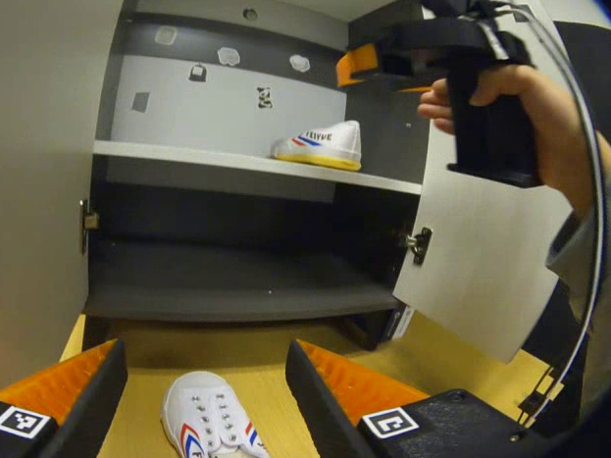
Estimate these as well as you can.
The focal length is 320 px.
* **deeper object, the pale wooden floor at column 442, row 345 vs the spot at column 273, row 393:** pale wooden floor at column 442, row 345
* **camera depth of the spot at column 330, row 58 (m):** 0.60
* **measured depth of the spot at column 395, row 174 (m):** 0.52
